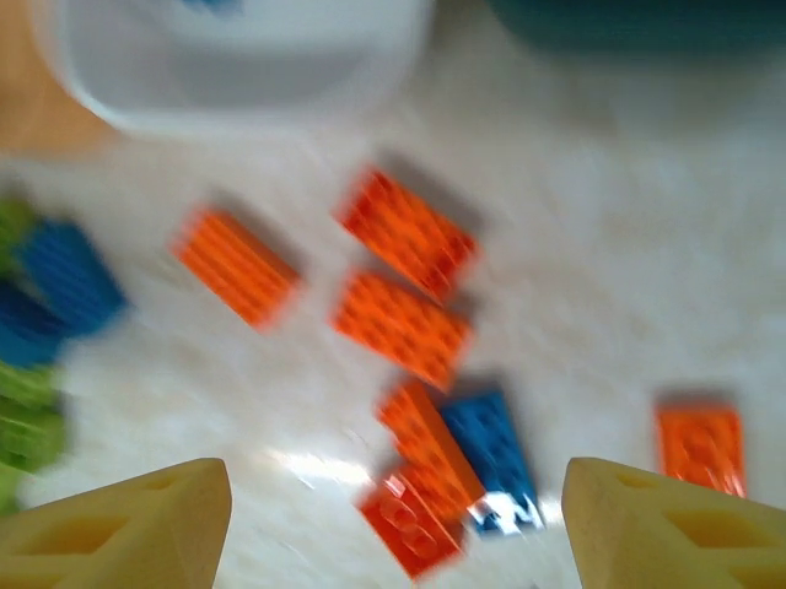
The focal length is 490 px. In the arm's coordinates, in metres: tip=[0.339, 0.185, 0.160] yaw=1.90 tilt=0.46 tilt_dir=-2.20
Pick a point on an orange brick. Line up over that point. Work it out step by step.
Orange brick: at (391, 221)
Where the gripper would land: (476, 349)
Offset right in the picture ~ -0.036 m
Offset up in the picture ~ 0.061 m
Picture right, in the arm's axes = (cos(yaw), sin(yaw)) = (cos(1.90), sin(1.90)) = (-0.323, 0.946)
Picture up, in the arm's axes = (-sin(yaw), cos(yaw)) = (-0.946, -0.323)
Move = offset right * picture right + offset up * picture up = -0.036 * (-0.323, 0.946) + 0.061 * (-0.946, -0.323) = (-0.046, -0.054) m
Target = tip + move = (0.339, 0.185) + (-0.046, -0.054) = (0.293, 0.131) m
Length of the move = sqrt((-0.046)**2 + (-0.054)**2) = 0.071 m
Lined up to begin with (within 0.02 m)? 0.071 >= 0.02, so no
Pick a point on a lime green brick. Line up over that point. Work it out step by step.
Lime green brick: at (31, 435)
Where the gripper would land: (476, 349)
Offset right in the picture ~ -0.264 m
Offset up in the picture ~ -0.062 m
Picture right, in the arm's axes = (cos(yaw), sin(yaw)) = (cos(1.90), sin(1.90)) = (-0.323, 0.946)
Picture up, in the arm's axes = (-sin(yaw), cos(yaw)) = (-0.946, -0.323)
Move = offset right * picture right + offset up * picture up = -0.264 * (-0.323, 0.946) + (-0.062) * (-0.946, -0.323) = (0.144, -0.230) m
Target = tip + move = (0.339, 0.185) + (0.144, -0.230) = (0.483, -0.045) m
Length of the move = sqrt(0.144**2 + (-0.230)**2) = 0.271 m
Lined up to begin with (within 0.02 m)? 0.271 >= 0.02, so no
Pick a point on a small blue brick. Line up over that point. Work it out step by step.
Small blue brick: at (62, 263)
Where the gripper would land: (476, 349)
Offset right in the picture ~ -0.226 m
Offset up in the picture ~ 0.042 m
Picture right, in the arm's axes = (cos(yaw), sin(yaw)) = (cos(1.90), sin(1.90)) = (-0.323, 0.946)
Picture up, in the arm's axes = (-sin(yaw), cos(yaw)) = (-0.946, -0.323)
Move = offset right * picture right + offset up * picture up = -0.226 * (-0.323, 0.946) + 0.042 * (-0.946, -0.323) = (0.033, -0.227) m
Target = tip + move = (0.339, 0.185) + (0.033, -0.227) = (0.372, -0.042) m
Length of the move = sqrt(0.033**2 + (-0.227)**2) = 0.229 m
Lined up to begin with (within 0.02 m)? 0.229 >= 0.02, so no
